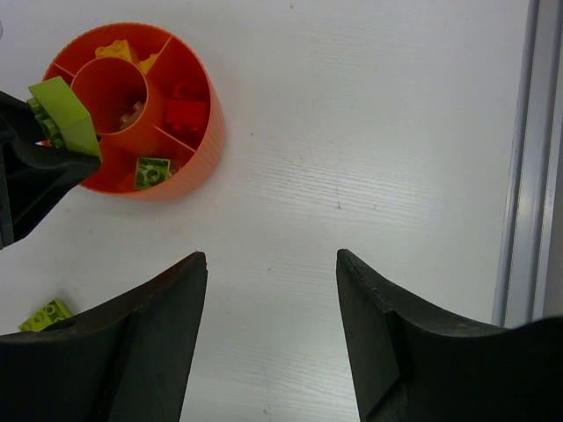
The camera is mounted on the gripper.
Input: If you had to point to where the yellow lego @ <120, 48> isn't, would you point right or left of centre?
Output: Right
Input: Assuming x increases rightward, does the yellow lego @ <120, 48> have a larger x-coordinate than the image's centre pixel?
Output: No
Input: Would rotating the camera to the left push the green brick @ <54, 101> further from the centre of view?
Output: No
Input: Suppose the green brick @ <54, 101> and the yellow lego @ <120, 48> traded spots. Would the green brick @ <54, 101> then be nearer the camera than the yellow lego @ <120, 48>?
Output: No
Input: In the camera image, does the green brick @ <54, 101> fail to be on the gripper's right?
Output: Yes
